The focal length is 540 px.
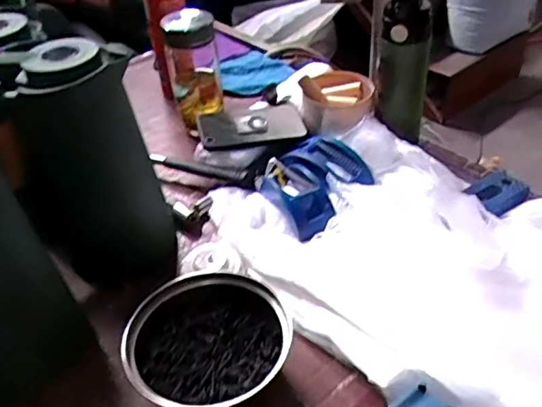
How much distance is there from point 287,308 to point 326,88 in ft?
1.317

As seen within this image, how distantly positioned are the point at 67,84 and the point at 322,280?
12.91 inches

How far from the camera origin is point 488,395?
44.7 cm

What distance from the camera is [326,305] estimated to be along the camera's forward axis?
0.549 metres

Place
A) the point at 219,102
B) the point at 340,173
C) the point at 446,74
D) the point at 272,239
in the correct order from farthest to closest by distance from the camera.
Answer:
1. the point at 446,74
2. the point at 219,102
3. the point at 340,173
4. the point at 272,239

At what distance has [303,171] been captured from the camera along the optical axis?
71.6 cm

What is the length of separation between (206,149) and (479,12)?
6.063ft

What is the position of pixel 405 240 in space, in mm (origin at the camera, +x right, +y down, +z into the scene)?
(156, 43, 623)

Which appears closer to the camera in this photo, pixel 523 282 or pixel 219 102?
pixel 523 282

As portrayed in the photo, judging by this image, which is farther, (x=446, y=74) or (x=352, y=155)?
(x=446, y=74)

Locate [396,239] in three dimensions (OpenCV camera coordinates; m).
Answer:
(0.146, 0.042, 0.629)

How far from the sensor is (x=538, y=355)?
0.509m

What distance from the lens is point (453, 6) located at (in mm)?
2307

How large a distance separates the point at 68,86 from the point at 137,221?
6.61 inches

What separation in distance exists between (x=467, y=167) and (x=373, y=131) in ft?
0.464

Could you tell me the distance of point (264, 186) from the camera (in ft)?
2.348

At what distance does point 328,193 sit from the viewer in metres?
0.698

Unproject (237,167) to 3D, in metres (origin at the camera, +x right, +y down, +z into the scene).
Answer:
(-0.048, -0.052, 0.776)

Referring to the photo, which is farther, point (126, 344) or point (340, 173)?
point (340, 173)

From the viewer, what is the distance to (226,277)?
1.796 ft

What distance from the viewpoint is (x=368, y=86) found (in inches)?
33.05

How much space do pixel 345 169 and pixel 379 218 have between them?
115mm

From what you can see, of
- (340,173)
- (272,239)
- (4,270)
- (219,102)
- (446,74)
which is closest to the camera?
(4,270)
